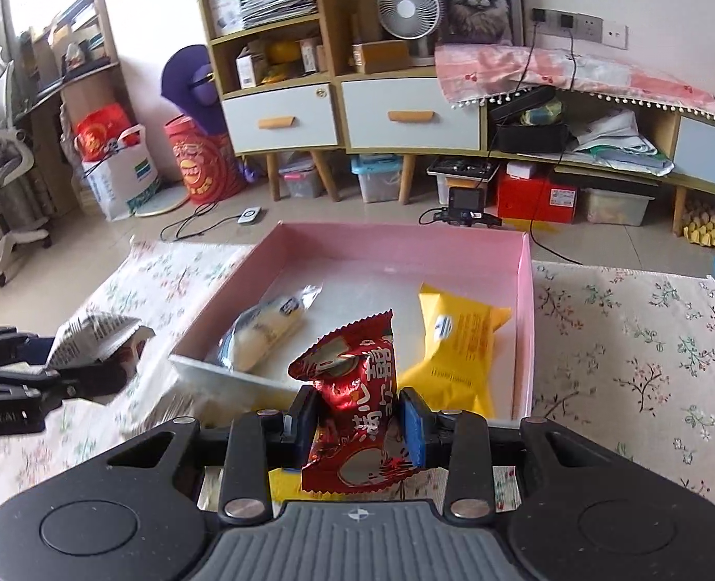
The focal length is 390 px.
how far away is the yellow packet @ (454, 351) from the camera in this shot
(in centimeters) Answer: approx. 22.6 cm
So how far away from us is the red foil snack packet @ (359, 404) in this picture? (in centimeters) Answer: approx. 11.9 cm
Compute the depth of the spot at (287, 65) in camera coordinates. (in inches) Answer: approx. 41.7 in
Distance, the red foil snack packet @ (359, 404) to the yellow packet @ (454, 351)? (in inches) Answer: approx. 4.8 in
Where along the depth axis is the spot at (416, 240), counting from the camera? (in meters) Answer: approx. 0.359 m
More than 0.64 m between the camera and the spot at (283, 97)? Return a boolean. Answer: true
